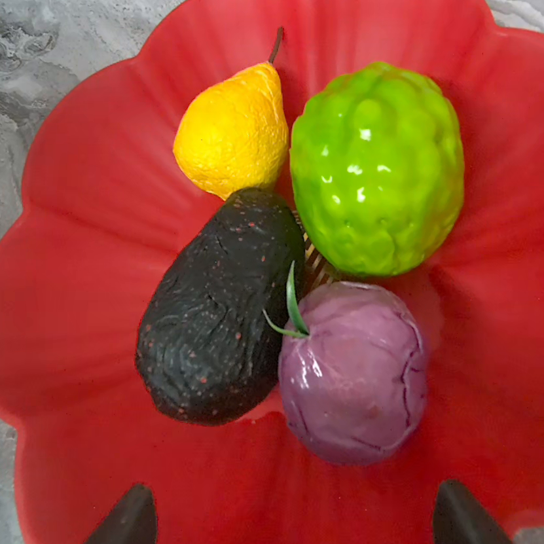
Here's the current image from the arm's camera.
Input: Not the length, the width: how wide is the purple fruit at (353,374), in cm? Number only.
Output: 5
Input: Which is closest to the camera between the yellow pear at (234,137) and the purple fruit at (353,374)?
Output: purple fruit
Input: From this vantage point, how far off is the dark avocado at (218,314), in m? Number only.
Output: 0.15
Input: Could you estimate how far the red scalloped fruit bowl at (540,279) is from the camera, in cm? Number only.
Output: 16
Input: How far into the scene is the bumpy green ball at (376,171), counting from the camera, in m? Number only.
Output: 0.14
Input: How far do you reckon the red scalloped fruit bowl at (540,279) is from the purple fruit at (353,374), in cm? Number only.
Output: 8
